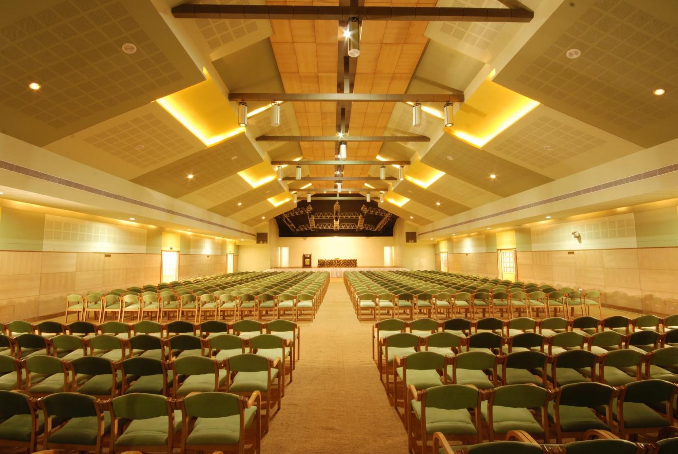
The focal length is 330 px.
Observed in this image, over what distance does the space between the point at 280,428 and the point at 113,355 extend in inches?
112

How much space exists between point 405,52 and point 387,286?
7.22 m

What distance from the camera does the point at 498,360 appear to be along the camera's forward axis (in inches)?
142

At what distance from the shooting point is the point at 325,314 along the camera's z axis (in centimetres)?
1069

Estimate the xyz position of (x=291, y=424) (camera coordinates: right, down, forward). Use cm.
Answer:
(-52, 218, 359)

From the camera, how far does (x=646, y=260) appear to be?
10.1m

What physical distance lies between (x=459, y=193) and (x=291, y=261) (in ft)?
72.0

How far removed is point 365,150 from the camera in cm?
1670

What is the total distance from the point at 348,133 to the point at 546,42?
870cm

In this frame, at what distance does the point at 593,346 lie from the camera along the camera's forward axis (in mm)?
4852

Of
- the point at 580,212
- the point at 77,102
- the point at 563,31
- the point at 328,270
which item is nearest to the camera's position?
the point at 563,31

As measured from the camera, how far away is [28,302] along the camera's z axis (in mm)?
9492

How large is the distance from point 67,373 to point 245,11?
5675 mm

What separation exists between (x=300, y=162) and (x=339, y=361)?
10.5m

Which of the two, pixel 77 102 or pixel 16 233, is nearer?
pixel 77 102

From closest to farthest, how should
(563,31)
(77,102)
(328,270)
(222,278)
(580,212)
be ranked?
1. (563,31)
2. (77,102)
3. (580,212)
4. (222,278)
5. (328,270)

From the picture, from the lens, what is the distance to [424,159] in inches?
527

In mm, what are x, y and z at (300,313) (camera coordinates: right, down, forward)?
(-1272, 2833, 10672)

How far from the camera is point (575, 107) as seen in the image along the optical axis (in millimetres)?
6945

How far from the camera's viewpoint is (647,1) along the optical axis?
4.43 meters

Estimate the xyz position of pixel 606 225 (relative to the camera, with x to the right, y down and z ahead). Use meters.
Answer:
(9.55, -0.05, 11.64)

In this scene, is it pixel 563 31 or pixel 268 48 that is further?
pixel 268 48

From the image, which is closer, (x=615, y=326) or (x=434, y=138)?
(x=615, y=326)
